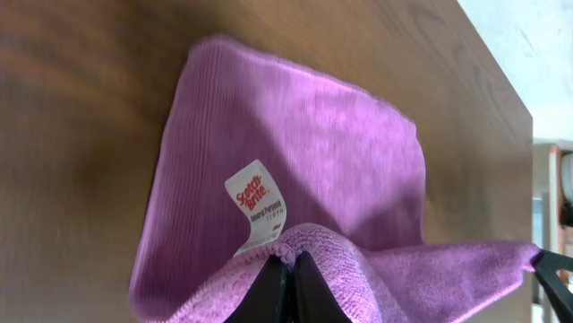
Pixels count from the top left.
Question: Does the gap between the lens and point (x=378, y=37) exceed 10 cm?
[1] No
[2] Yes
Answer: [2] Yes

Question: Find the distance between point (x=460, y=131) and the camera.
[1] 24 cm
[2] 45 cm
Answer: [2] 45 cm

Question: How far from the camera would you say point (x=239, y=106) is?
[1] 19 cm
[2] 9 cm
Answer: [1] 19 cm

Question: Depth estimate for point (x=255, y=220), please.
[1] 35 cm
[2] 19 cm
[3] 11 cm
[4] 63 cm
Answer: [2] 19 cm

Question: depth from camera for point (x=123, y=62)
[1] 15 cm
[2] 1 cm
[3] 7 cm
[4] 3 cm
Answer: [1] 15 cm

